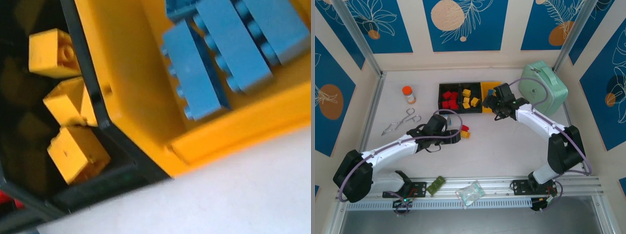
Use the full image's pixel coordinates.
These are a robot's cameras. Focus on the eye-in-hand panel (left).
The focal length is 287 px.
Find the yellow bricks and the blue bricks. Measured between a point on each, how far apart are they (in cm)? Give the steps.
Yellow bricks: pixel (75, 154), depth ≈ 23.9 cm
Blue bricks: pixel (231, 48), depth ≈ 17.0 cm
Gap in the image plane ≈ 12.9 cm
Depth gap = 23.9 − 17.0 = 6.9 cm
Straight-line distance = √(gap in the image plane² + depth gap²) = √(12.9² + 6.9²) = 14.6 cm
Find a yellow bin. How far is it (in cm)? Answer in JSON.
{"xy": [256, 125], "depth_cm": 16.0}
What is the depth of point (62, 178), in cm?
25.9
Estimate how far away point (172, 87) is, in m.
0.220
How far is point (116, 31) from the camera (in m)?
0.182
